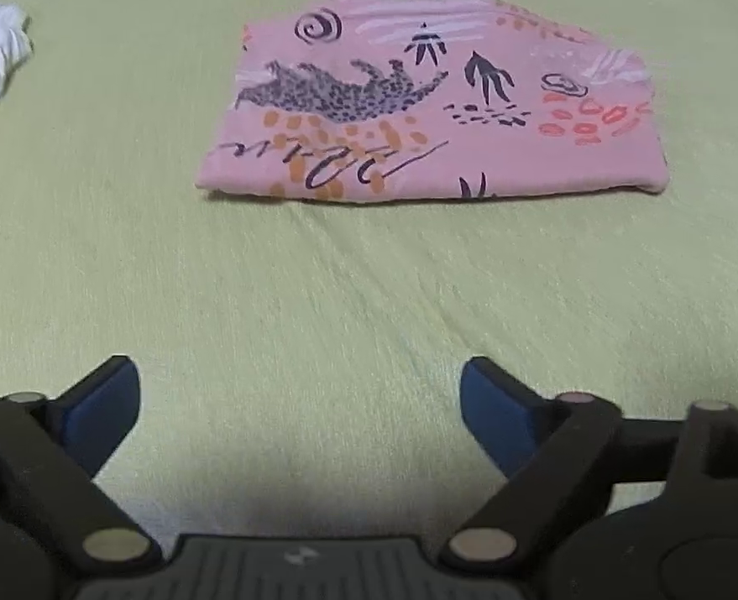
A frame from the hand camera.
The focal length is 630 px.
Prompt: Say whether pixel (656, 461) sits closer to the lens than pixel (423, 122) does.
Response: yes

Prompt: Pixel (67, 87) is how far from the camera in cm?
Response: 43.9 centimetres

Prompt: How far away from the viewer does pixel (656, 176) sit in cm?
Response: 33.6 centimetres

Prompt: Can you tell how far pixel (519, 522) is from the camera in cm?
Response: 7.0 centimetres

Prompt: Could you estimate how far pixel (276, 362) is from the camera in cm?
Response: 30.0 centimetres

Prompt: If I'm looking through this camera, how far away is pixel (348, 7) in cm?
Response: 40.4 centimetres

